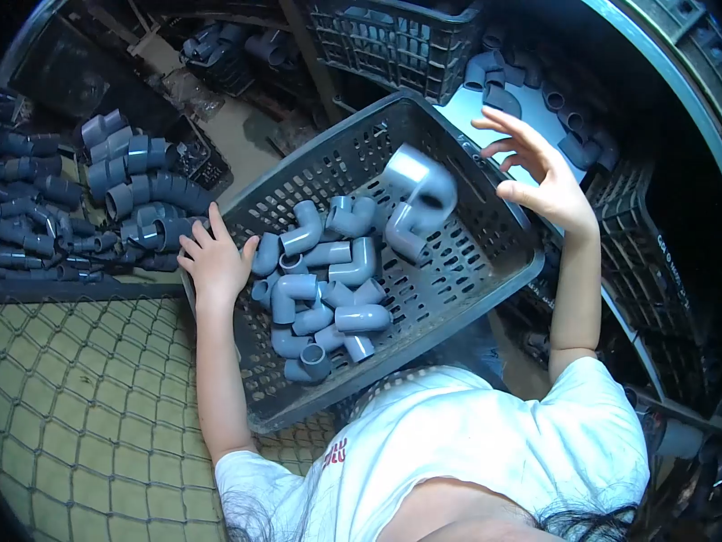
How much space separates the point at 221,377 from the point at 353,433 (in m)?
0.174

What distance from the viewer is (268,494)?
20.8 cm

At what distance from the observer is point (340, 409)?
0.488 m

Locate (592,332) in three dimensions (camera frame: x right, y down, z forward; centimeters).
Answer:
(30.5, 8.0, 26.6)

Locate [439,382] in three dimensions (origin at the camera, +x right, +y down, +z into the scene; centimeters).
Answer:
(11.8, 16.9, 38.4)

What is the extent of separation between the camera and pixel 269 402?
14.97 inches

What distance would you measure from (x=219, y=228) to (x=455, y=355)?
1.440 ft

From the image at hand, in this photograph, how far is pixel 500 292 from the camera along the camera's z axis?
0.279 metres

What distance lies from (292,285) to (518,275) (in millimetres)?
327

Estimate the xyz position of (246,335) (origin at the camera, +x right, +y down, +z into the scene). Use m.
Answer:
(-0.199, 0.110, 0.445)

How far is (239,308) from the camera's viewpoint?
47.4cm

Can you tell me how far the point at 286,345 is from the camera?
1.534 ft

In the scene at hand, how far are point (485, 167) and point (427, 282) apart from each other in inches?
8.97

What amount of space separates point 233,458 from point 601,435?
0.380 metres

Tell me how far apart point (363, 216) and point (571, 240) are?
32.9 centimetres

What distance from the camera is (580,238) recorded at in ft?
0.723

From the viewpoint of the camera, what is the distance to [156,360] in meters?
0.465

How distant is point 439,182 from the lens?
0.862 feet
